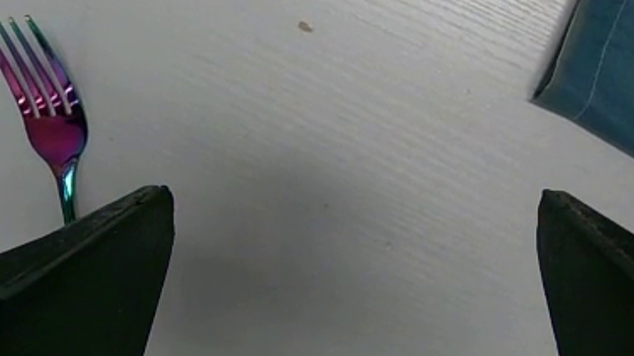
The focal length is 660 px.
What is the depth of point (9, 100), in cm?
28.8
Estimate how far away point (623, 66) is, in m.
0.294
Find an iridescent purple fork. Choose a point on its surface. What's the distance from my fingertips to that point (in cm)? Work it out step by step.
Where the fingertips would meet: at (351, 204), depth ≈ 14.9 cm
Iridescent purple fork: at (48, 102), depth ≈ 28.6 cm
Forward = object depth − fingertip depth = 28.6 − 14.9 = 13.7 cm
Right of the fingertips ≈ -13.7 cm
Down from the fingertips ≈ -2.9 cm
Straight-line distance = √(forward² + right² + down²) = √(13.7² + (-13.7)² + (-2.9)²) = 19.6 cm
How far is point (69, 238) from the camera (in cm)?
11.0
